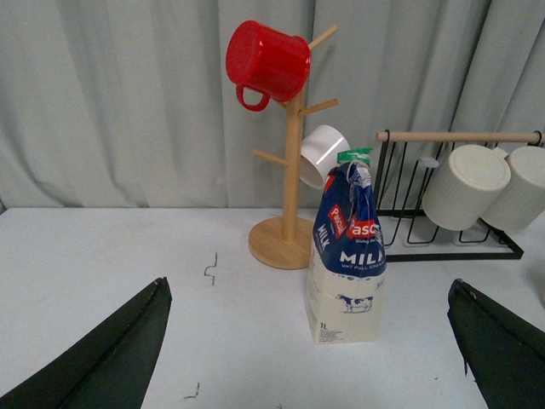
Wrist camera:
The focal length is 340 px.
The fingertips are 26.1 centimetres off the table.
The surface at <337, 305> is 6.4 centimetres above the table.
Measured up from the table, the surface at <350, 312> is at 5.5 centimetres.
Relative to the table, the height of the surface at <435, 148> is 14.0 centimetres.
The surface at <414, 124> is 16.9 centimetres above the table.
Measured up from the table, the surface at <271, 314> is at 0.0 centimetres.
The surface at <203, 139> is 14.1 centimetres above the table.
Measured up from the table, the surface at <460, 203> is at 11.3 centimetres.
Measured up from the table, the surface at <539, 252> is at 0.0 centimetres.
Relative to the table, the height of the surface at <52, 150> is 12.0 centimetres.
